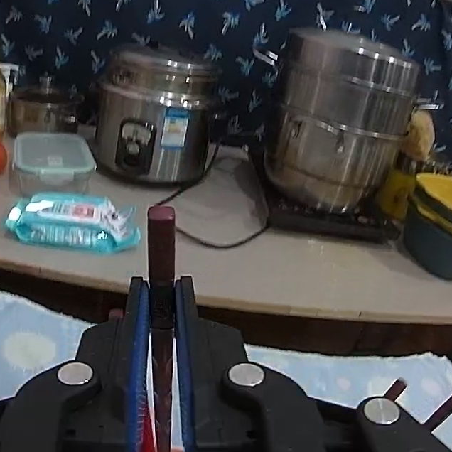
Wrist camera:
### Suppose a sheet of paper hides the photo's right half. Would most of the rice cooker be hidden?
no

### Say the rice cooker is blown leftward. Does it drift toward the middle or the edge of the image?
the edge

